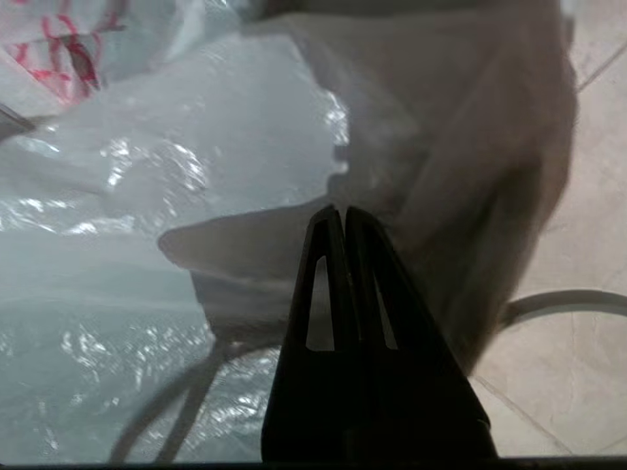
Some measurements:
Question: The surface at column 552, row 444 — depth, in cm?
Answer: 43.4cm

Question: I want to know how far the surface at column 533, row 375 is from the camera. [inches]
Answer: 16.0in

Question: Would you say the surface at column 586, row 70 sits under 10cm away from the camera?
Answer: No

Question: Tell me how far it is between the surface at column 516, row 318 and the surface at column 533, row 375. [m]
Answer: 0.068m

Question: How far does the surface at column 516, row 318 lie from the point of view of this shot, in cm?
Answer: 38.7cm

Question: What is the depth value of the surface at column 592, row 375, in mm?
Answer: 396mm

